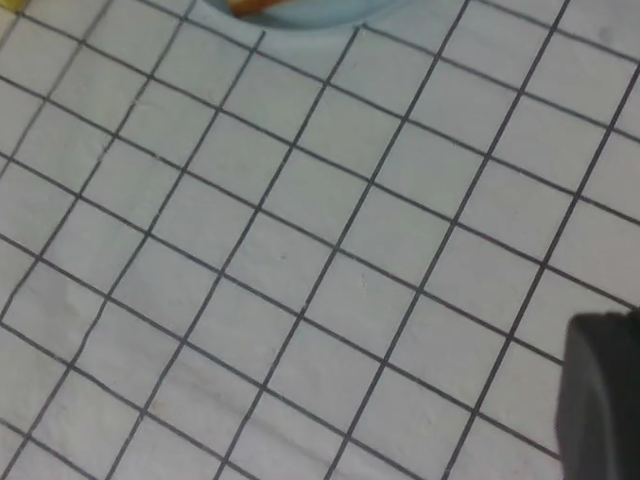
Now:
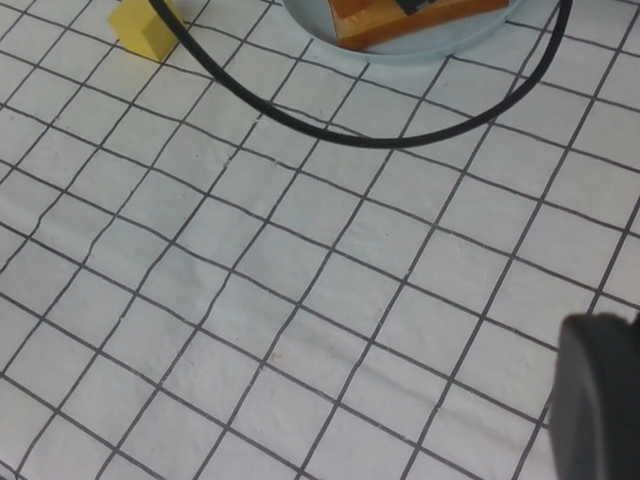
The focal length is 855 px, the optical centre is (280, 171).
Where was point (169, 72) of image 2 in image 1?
[29, 27]
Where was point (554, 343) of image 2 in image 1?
[459, 399]
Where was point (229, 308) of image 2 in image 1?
[105, 343]
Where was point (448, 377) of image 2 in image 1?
[344, 434]
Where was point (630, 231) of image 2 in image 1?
[548, 265]
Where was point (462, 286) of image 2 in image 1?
[364, 325]
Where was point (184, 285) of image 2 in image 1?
[54, 313]
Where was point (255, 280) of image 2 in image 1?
[134, 309]
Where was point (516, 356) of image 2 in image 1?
[418, 411]
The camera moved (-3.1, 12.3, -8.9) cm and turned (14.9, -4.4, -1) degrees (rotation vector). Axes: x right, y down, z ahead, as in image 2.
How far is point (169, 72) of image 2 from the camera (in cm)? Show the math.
Same point in image 1: (29, 27)
Lens distortion: small
Corrected for the turn = (29, 27) rotated by (-14.9, 4.4, 1) degrees = (102, 248)
Shift in y = 248 - 72 = 176 px
Pixels from centre = 248 - 171 = 77 px
Depth = (focal length · move down - pixels from centre · move ahead) / shift = (855 · 12.3 - 77 · (-8.9)) / 176 = (10516.5 - (-685.3)) / 176 = 11201.8 / 176 = 63.6 cm
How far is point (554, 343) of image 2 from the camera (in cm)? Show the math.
Same point in image 1: (459, 399)
Lens distortion: small
Corrected for the turn = (459, 399) rotated by (-14.9, 4.4, 1) degrees = (548, 674)
Shift in y = 674 - 343 = 331 px
Pixels from centre = 674 - 171 = 503 px
Depth = (focal length · move down - pixels from centre · move ahead) / shift = (855 · 12.3 - 503 · (-8.9)) / 331 = (10516.5 - (-4476.7)) / 331 = 14993.2 / 331 = 45.3 cm
